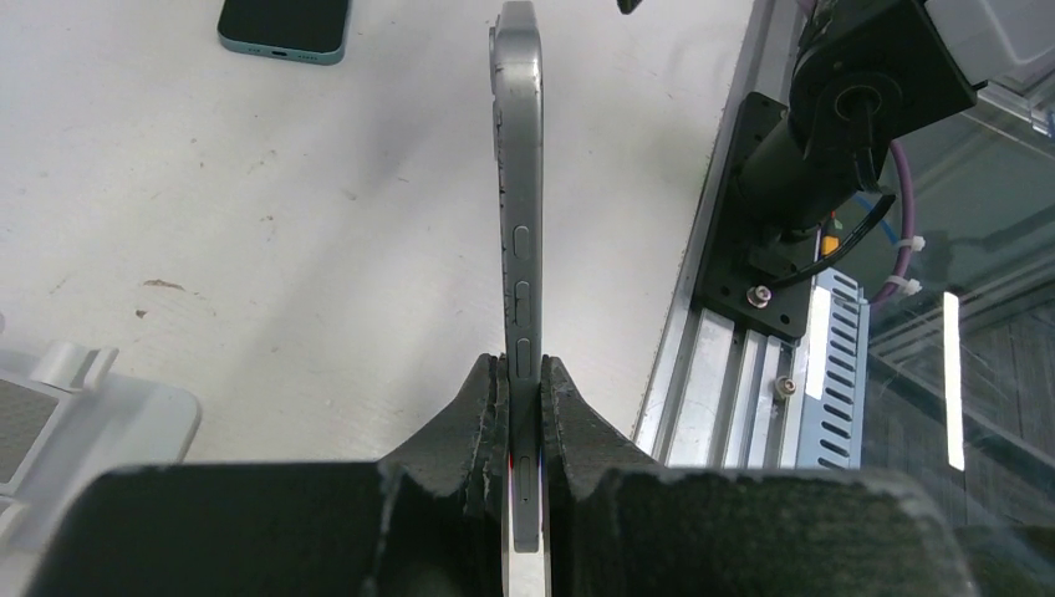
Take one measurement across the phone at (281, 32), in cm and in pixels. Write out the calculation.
Real size ≈ 7.0 cm
Edge pixels: (218, 32), (345, 32)
Size in pixels = 345 - 218 = 127 px
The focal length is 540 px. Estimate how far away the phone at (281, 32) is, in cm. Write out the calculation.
Depth = focal length * real size / size in pixels = 540 * 7.0 / 127 = 29.8 cm
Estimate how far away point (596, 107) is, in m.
0.362
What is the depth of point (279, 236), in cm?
26.8
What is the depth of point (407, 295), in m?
0.270
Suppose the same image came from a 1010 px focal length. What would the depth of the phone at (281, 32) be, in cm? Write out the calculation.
Depth = focal length * real size / size in pixels = 1010 * 7.0 / 127 = 55.7 cm
